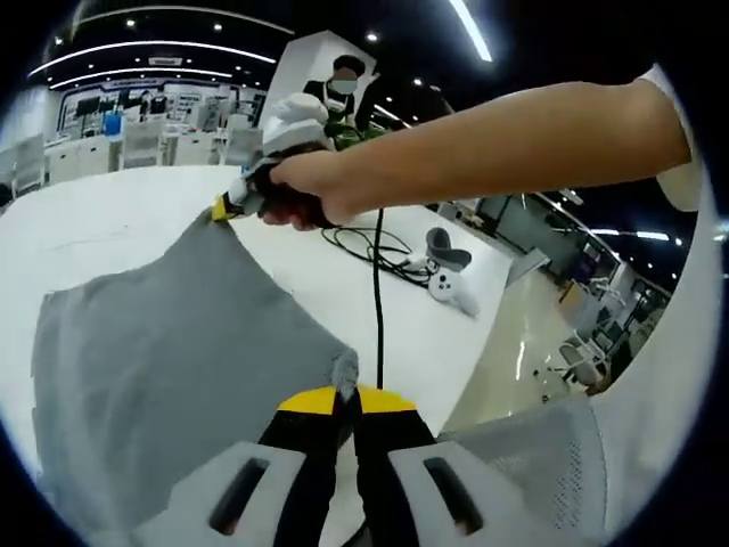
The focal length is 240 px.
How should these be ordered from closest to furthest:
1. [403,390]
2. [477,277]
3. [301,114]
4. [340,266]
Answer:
1. [301,114]
2. [403,390]
3. [340,266]
4. [477,277]

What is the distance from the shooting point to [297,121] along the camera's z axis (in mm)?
210

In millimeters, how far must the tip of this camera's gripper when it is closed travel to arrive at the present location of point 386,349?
221

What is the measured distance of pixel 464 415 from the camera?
128.9 cm

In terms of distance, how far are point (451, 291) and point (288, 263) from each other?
1.123 ft

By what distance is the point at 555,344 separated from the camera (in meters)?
2.590

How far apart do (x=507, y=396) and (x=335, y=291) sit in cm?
192.4

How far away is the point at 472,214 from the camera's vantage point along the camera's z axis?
5735 mm

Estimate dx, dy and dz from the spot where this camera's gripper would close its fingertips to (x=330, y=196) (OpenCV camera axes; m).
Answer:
(-0.021, -0.122, 0.079)

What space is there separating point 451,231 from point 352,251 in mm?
955

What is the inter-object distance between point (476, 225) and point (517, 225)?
3.754ft

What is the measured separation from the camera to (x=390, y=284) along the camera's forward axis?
1.650 ft

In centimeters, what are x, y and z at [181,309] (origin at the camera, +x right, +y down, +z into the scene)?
(-19.0, 3.3, 20.9)

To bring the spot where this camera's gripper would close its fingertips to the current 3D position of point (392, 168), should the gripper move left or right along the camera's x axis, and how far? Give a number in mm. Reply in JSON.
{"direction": "right", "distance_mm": 27}

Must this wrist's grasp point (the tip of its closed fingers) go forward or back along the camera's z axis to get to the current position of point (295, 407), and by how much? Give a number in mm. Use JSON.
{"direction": "back", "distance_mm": 39}

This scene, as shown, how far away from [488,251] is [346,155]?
1.366 m

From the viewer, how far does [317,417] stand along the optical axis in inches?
3.12

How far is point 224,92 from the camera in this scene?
13.400 ft

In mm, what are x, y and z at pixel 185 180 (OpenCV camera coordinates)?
(-590, -334, 622)

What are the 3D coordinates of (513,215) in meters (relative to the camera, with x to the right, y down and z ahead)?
(3.979, -1.601, 5.142)

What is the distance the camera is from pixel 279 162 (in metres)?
0.213

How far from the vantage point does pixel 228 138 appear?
199.7 centimetres

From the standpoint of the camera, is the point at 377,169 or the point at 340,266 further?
the point at 340,266

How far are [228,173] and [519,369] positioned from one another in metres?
2.726

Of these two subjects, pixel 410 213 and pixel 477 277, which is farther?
pixel 410 213

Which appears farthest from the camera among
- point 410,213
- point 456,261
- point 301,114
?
point 410,213

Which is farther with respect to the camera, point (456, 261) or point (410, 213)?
point (410, 213)
